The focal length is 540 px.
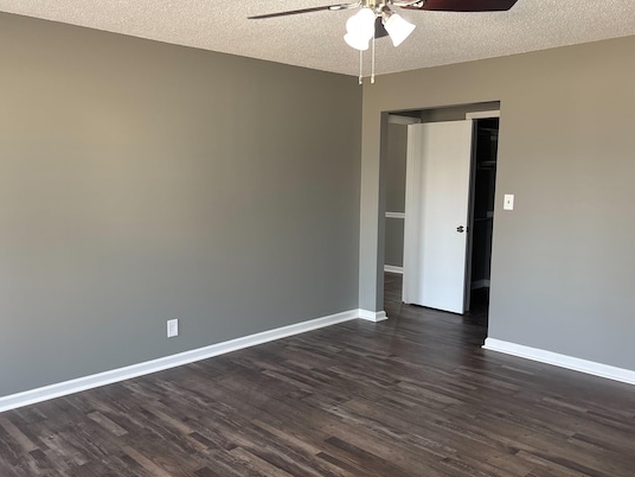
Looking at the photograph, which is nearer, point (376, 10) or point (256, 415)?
point (376, 10)

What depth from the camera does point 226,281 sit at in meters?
4.31

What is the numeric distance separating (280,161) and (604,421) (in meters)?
2.98

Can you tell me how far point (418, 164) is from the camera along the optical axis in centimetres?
586

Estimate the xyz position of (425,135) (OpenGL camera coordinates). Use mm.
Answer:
(1138, 1078, -5796)

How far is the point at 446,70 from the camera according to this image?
15.1ft

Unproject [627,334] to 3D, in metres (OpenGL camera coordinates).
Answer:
(2.13, -0.66, -3.81)

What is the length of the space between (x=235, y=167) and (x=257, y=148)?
0.27 m

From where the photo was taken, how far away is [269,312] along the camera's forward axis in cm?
466

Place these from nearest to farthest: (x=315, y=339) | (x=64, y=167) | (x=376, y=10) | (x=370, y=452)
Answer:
(x=376, y=10), (x=370, y=452), (x=64, y=167), (x=315, y=339)

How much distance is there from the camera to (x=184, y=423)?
10.2 feet

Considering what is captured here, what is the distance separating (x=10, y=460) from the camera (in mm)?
2659

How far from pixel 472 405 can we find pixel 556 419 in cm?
48

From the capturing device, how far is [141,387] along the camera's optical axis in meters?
3.62

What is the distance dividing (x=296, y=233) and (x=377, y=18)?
8.26 ft

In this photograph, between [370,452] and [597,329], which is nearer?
[370,452]

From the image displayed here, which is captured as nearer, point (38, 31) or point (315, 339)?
point (38, 31)

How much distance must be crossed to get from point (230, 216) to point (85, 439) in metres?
1.96

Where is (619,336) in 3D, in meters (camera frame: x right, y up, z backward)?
(2.10, -0.68, -3.85)

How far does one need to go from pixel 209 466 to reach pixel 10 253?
1.73 m

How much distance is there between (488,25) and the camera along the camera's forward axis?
3.35 m

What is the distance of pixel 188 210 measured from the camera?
4016 millimetres

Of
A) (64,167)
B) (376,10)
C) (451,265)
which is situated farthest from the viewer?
(451,265)
